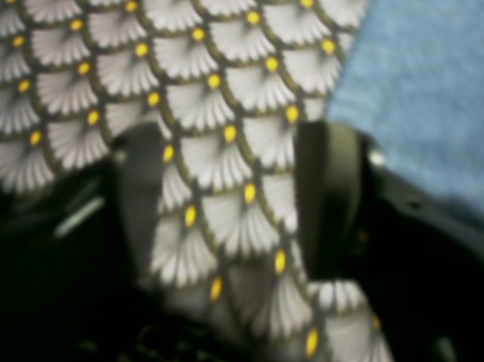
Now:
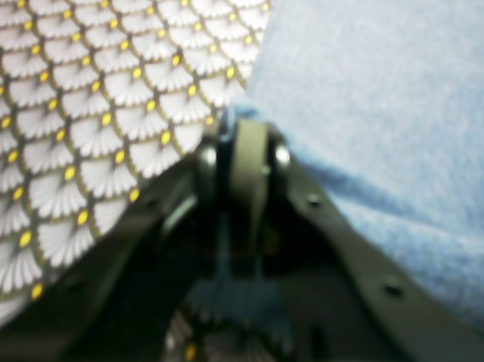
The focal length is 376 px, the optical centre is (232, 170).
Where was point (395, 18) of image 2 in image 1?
out of view
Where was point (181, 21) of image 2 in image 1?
out of view
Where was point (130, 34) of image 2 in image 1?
out of view
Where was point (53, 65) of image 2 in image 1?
out of view
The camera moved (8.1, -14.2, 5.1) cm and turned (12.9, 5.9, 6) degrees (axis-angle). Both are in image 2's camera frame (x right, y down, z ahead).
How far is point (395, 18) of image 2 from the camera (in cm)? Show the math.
Same point in image 1: out of view, so can't triangulate
Depth ≈ 27.8 cm
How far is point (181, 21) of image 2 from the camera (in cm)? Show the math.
Same point in image 1: out of view, so can't triangulate
Depth ≈ 27.6 cm
